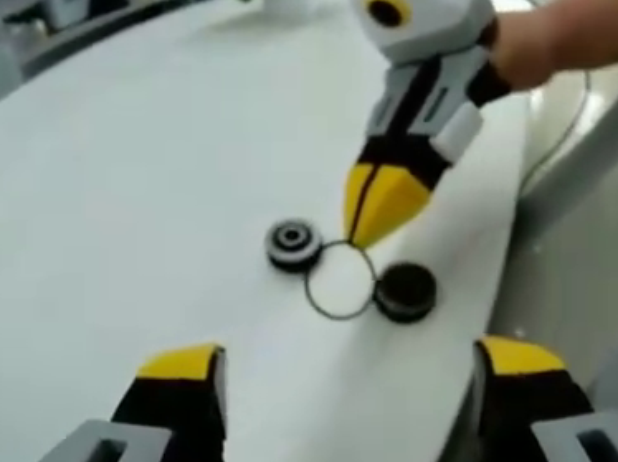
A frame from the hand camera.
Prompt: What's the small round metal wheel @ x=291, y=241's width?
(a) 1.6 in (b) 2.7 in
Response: (a)

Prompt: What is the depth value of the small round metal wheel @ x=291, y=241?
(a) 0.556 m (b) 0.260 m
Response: (b)

